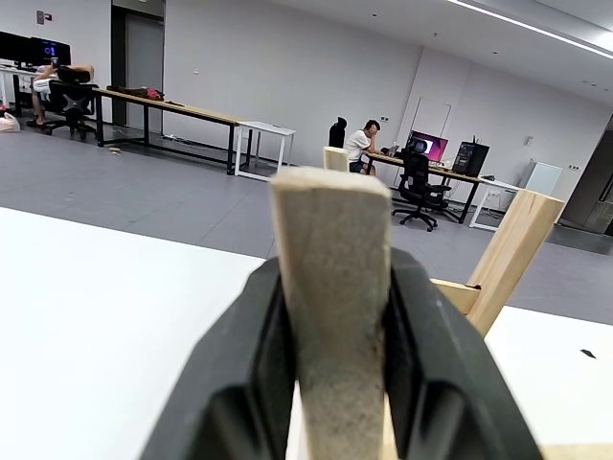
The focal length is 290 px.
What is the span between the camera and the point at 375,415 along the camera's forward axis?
0.078m

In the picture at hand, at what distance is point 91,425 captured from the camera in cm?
21.2

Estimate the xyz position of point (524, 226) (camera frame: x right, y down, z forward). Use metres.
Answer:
(0.151, -0.014, 0.220)

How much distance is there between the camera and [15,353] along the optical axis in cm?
24.4

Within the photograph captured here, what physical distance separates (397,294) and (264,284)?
3.1cm

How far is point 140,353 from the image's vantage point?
0.903 feet

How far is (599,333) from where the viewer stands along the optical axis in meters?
0.536

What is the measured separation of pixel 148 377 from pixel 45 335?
0.108m

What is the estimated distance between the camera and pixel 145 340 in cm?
28.9

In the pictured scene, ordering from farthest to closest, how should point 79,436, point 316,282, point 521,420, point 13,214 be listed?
point 13,214 > point 79,436 > point 316,282 > point 521,420

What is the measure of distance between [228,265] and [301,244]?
0.408 m

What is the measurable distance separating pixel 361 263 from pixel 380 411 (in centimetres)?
4.3

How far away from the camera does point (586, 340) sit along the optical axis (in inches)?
19.76

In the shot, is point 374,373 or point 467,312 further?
point 467,312

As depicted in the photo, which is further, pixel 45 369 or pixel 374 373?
pixel 45 369

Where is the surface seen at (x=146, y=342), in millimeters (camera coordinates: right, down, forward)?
(-177, 97, 288)

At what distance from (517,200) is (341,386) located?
0.236m

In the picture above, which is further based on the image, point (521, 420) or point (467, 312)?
point (467, 312)

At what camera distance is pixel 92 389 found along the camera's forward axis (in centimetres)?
23.5

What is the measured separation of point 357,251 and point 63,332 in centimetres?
34.2

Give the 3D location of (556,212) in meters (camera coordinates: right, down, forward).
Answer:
(0.167, -0.023, 0.209)

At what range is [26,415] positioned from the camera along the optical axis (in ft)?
0.671

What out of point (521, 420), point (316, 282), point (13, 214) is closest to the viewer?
point (521, 420)
